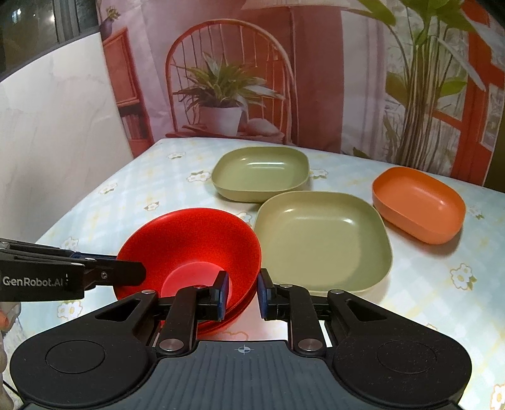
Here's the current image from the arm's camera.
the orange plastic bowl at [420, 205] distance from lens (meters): 0.27
